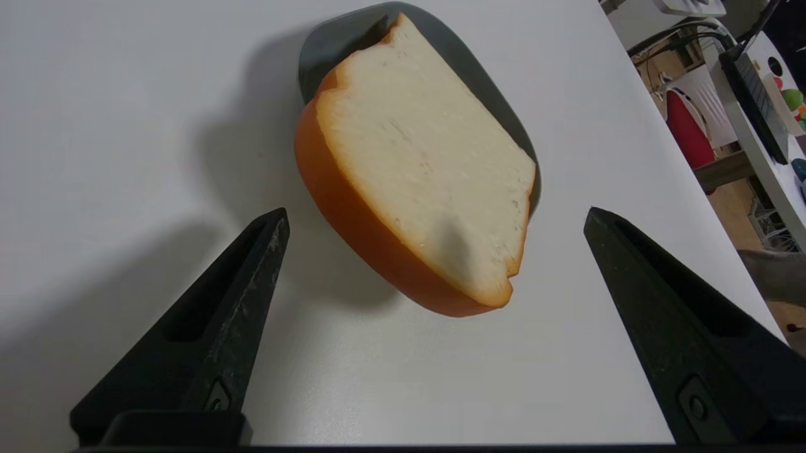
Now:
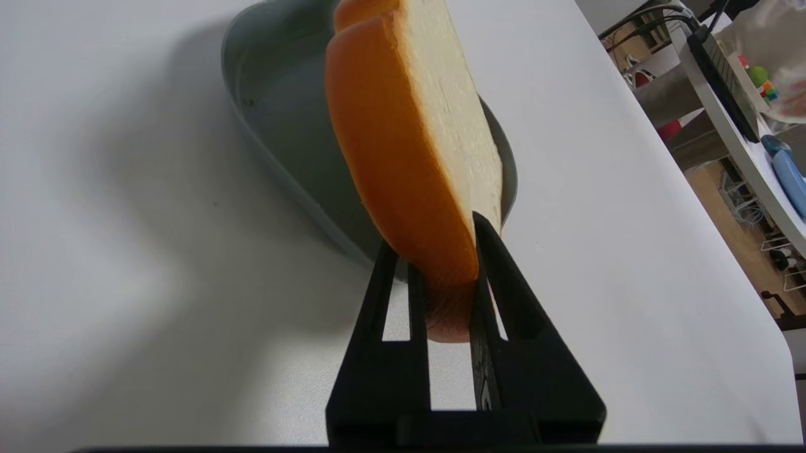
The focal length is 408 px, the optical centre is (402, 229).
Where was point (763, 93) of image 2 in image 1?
[798, 117]
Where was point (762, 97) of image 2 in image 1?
[796, 121]
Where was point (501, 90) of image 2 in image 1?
[522, 89]
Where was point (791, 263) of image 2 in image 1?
out of view
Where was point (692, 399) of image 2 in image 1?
hidden
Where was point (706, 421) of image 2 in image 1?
hidden
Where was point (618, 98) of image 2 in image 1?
[640, 108]
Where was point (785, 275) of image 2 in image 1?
out of view
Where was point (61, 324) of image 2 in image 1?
[137, 237]
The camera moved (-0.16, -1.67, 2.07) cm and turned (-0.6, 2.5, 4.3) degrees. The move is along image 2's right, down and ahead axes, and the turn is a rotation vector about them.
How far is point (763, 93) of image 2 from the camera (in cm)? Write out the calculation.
In image 1: (798, 117)
Lens distortion: small
Without the rotation = (798, 117) rotated by (0.6, -2.5, -4.3) degrees = (757, 89)
Shift in x = 757 - 763 = -6 px, too small to triangulate
Estimated depth ~ 112.5 cm
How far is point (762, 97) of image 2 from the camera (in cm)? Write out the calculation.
In image 1: (796, 121)
Lens distortion: small
Without the rotation = (796, 121) rotated by (0.6, -2.5, -4.3) degrees = (755, 93)
Shift in x = 755 - 762 = -7 px, too small to triangulate
Estimated depth ~ 112.0 cm
